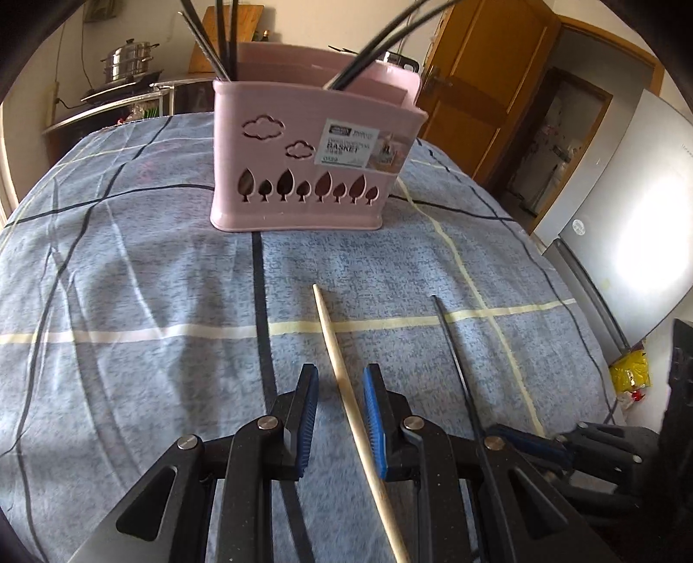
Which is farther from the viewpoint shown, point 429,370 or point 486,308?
point 486,308

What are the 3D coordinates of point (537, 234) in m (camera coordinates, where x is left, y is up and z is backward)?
(-2.047, 0.720, -2.193)

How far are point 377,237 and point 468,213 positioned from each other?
17.6 cm

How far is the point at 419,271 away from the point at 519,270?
0.154m

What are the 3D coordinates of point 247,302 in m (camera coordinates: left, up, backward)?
(0.055, 0.000, -0.145)

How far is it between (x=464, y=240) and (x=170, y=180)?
30.1cm

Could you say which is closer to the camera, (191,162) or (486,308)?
(486,308)

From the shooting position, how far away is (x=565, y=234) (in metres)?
0.677

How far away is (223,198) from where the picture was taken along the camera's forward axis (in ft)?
0.545

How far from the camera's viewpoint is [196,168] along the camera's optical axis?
0.717 feet

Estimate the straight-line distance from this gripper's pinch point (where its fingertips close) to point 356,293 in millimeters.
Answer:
59

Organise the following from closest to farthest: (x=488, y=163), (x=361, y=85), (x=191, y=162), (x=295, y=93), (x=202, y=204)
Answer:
(x=295, y=93), (x=361, y=85), (x=202, y=204), (x=191, y=162), (x=488, y=163)

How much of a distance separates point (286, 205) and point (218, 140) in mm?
71

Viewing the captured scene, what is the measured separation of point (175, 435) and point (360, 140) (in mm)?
201

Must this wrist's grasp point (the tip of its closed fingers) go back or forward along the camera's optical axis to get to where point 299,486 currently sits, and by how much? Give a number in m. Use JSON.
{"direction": "back", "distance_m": 0.035}

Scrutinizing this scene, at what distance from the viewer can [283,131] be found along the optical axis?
137mm

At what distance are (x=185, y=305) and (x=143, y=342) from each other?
33mm

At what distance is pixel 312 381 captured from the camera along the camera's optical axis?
0.107 metres

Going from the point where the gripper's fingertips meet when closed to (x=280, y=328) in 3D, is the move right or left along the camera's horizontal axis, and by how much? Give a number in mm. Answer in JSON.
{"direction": "left", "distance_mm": 34}

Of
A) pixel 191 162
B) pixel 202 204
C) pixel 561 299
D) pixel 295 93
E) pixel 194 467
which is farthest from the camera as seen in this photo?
pixel 561 299

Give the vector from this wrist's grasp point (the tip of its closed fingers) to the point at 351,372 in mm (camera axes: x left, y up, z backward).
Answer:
(-5, -2, -6)

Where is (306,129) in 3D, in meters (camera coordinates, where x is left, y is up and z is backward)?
(0.023, 0.108, -0.139)

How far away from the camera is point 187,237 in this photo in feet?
0.528

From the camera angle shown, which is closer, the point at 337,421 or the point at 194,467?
the point at 194,467

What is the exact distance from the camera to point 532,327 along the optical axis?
0.664 ft

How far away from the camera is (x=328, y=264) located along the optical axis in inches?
7.12

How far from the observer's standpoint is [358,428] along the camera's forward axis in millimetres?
117
